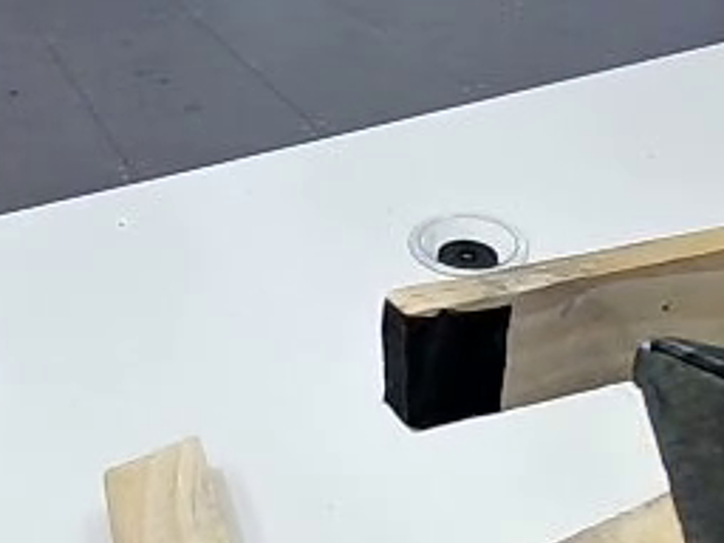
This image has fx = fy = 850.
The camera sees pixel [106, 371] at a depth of 0.354 metres.
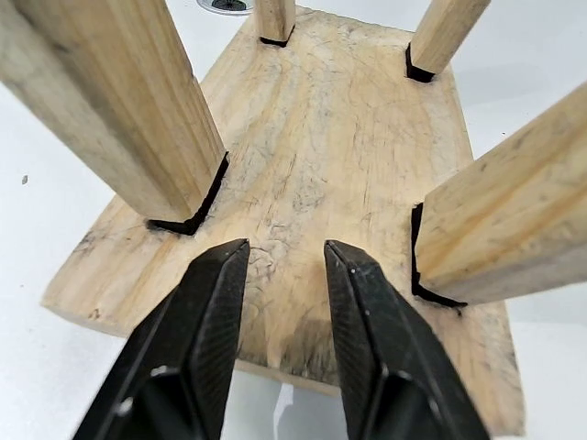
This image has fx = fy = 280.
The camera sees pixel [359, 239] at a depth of 0.120 metres.
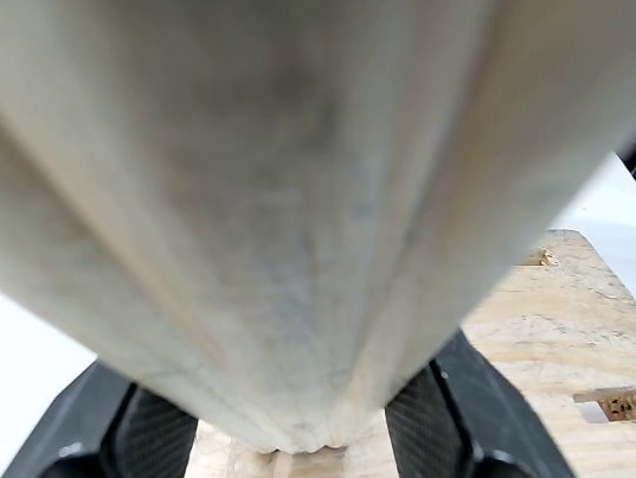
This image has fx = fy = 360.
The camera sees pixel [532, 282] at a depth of 0.162 metres.
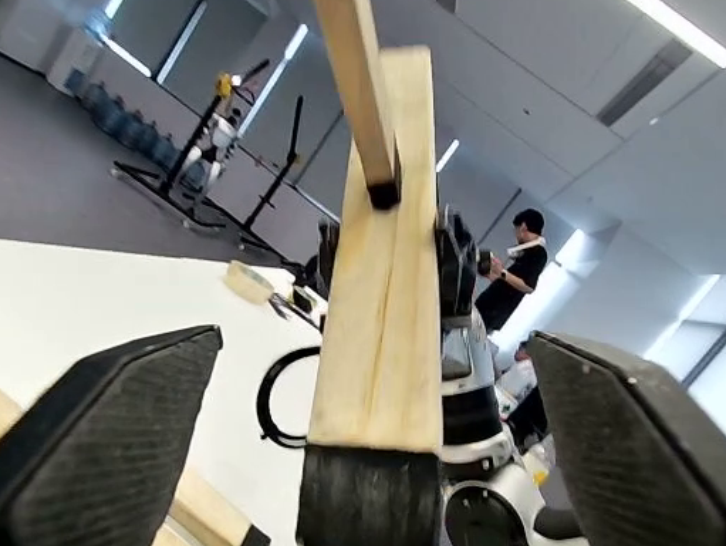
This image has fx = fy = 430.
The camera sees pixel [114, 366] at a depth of 0.066 metres.
